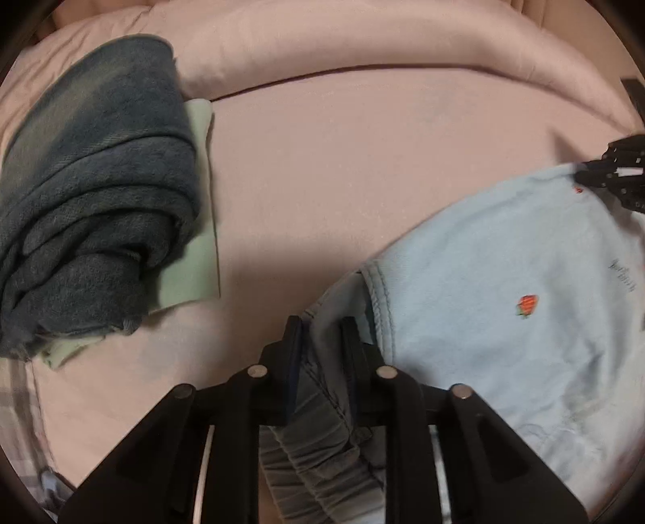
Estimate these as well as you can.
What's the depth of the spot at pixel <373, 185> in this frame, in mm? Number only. 143
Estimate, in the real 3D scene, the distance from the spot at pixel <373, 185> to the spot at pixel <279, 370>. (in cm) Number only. 11.6
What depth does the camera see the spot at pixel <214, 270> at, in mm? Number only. 128
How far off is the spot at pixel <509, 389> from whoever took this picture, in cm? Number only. 9.5
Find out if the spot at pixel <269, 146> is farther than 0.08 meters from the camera yes
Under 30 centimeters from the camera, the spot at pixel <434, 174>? yes
